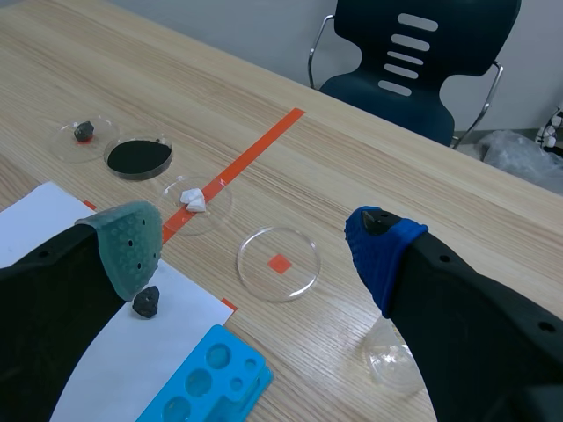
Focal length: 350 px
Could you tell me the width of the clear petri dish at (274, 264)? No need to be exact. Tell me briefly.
Just about 93 millimeters.
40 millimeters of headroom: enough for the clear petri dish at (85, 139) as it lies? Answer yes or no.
Yes
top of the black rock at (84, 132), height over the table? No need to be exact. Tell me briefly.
It reaches 20 millimeters.
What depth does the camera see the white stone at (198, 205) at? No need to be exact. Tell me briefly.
I'd estimate 411 millimeters.
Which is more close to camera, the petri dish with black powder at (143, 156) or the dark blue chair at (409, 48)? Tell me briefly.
The petri dish with black powder is nearer the lens.
